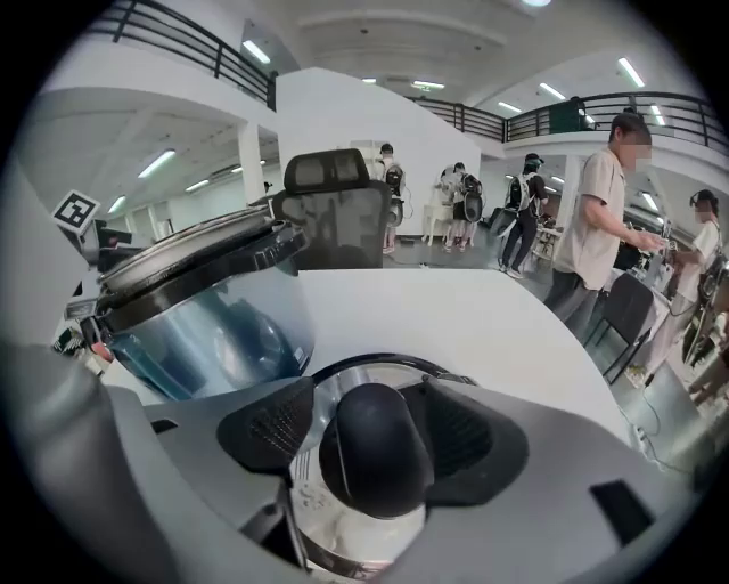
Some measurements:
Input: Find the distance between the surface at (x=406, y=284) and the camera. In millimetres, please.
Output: 420 mm, roughly.
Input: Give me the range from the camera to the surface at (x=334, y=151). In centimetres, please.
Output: That's 58.9 cm.
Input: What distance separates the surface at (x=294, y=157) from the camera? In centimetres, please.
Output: 56.6 cm from the camera.
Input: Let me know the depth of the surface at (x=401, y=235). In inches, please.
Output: Looks like 138.0 in.
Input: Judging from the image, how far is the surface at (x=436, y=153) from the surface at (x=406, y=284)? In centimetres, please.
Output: Roughly 365.2 cm in a straight line.
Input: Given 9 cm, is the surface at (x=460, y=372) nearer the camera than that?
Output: No.
